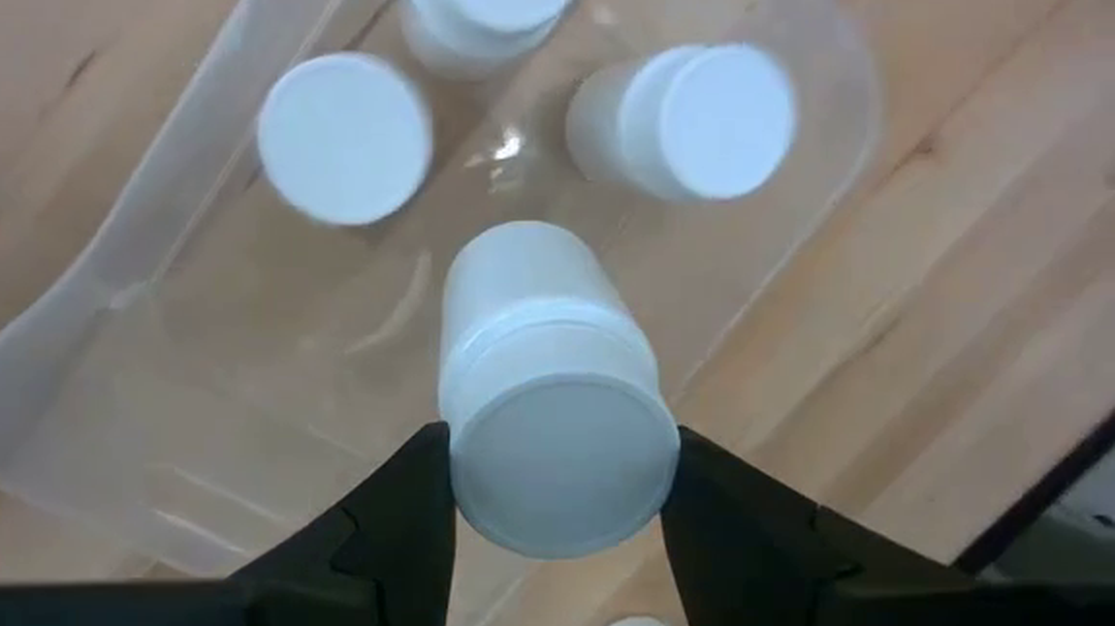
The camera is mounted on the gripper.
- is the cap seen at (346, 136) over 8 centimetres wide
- No.
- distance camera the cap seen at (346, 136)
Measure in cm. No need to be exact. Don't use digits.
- Fourteen centimetres.
